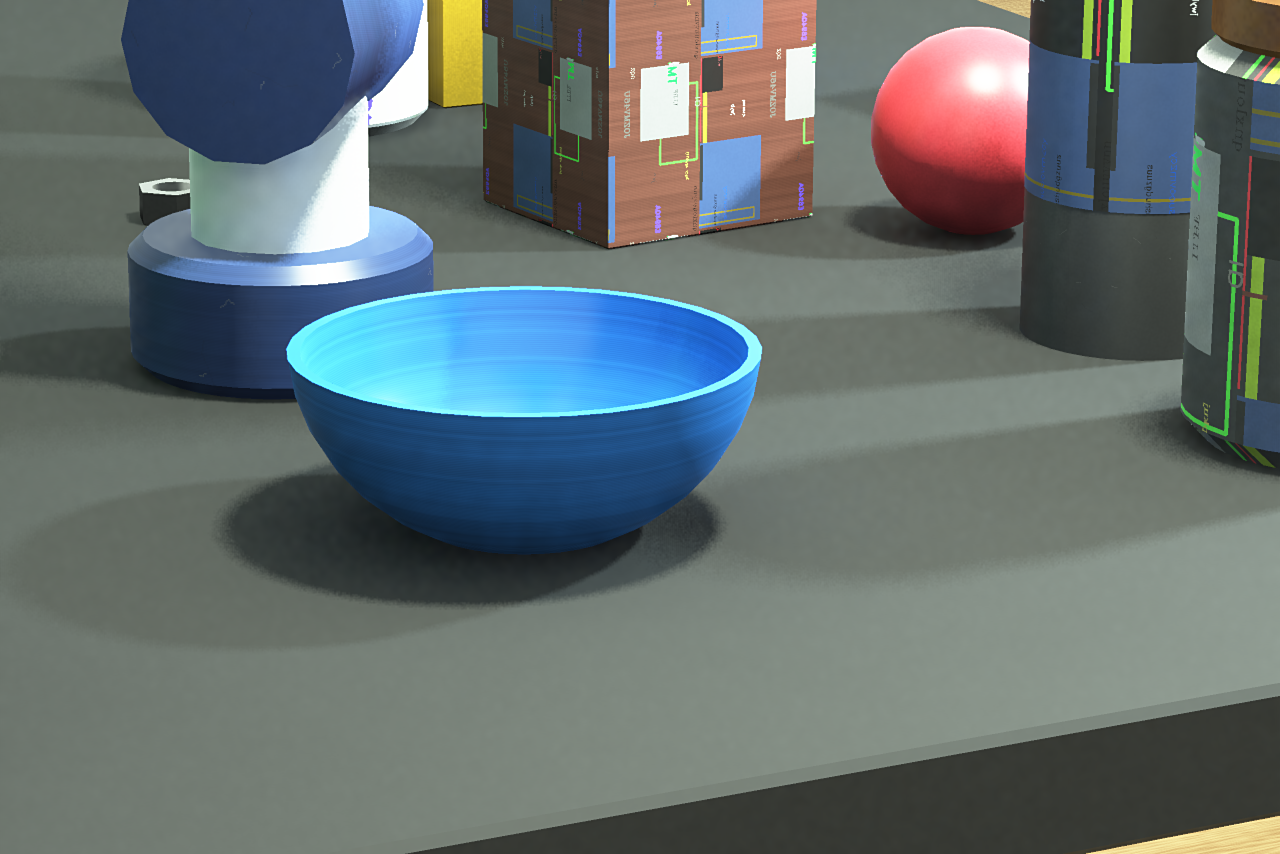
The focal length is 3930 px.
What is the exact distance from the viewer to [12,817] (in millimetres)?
741

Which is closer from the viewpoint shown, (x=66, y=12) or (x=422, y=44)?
(x=422, y=44)

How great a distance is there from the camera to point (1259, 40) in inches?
36.47

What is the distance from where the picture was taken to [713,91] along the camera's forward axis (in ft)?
3.796

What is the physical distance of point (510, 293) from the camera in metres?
0.947

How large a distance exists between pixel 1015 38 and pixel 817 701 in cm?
39.9

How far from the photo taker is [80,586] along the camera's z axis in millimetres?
866

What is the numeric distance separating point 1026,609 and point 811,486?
0.096 m

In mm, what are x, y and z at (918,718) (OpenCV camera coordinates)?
(56, 59, 792)

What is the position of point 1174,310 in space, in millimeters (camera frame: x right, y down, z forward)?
(141, -31, 1039)

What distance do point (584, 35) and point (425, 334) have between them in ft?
0.732

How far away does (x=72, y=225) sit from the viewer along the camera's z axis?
1175 mm

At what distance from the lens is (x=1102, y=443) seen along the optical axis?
0.972 metres

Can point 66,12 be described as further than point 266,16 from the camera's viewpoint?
Yes

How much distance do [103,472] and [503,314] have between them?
0.103 m

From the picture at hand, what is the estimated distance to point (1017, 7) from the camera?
17.892ft

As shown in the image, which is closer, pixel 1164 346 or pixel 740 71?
pixel 1164 346
